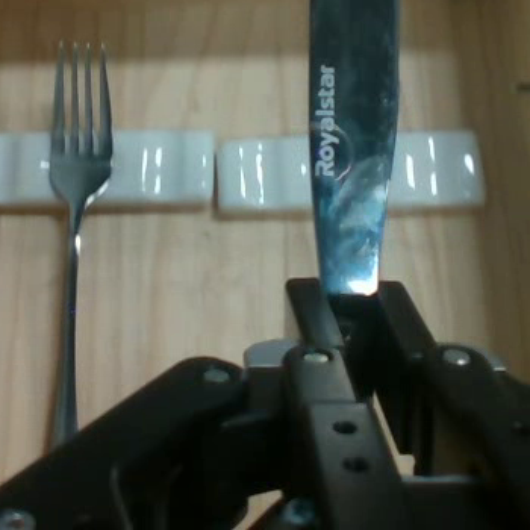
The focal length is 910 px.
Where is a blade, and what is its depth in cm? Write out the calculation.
Pixel: (352, 91)
Edge pixels: (309, 49), (397, 49)
Size in pixels = 397 - 309 = 88 px
True size: about 1.6 cm
Depth = focal length * true size / size in pixels = 910 * 1.6 / 88 = 16.5 cm
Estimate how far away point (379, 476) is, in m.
0.10
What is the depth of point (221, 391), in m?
0.13
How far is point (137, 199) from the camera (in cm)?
40.6
